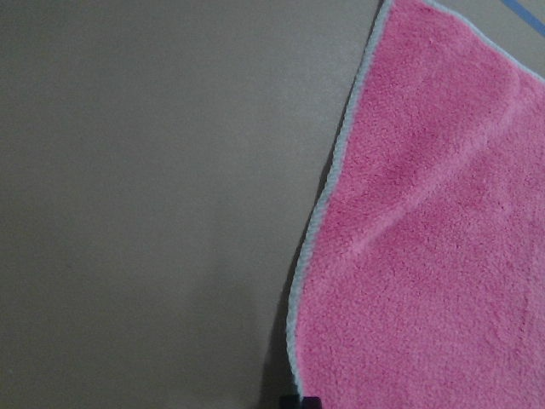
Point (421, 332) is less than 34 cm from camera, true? Yes.
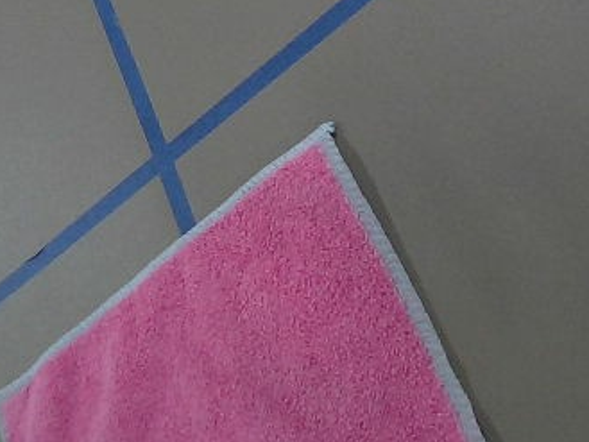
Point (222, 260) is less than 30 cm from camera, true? No.
